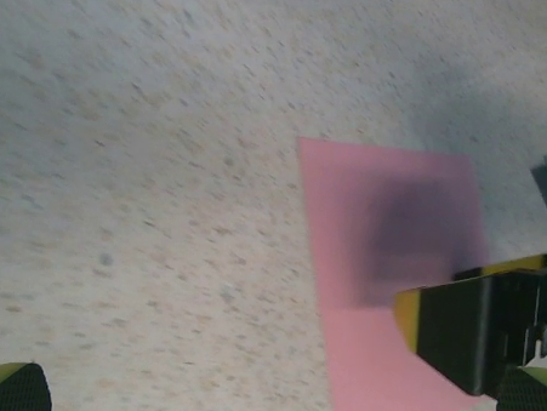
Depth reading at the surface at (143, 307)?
It's about 8.4 inches away.
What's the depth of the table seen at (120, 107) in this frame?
8.9 inches.
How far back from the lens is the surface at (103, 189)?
The camera is 8.4 inches from the surface at (103, 189).
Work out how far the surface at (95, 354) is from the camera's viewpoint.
Roughly 7.8 inches from the viewpoint.
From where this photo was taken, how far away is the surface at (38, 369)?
Depth: 3.5 inches.
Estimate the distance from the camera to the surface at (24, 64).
Roughly 8.1 inches from the viewpoint.
